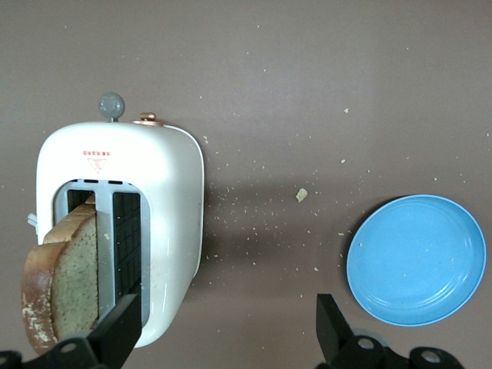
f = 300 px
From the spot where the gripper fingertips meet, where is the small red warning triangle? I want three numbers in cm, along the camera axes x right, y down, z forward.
(-12.1, -8.5, 9.3)
